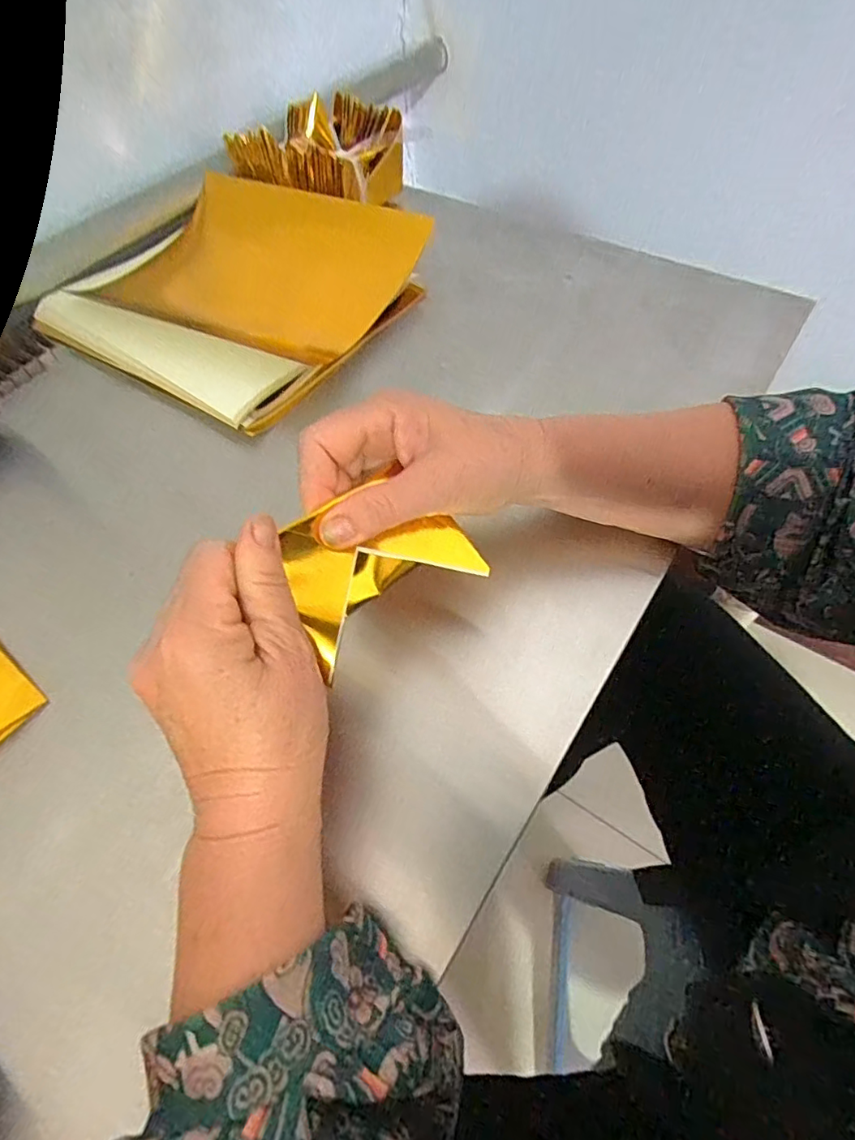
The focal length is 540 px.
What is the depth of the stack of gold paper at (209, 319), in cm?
45.8
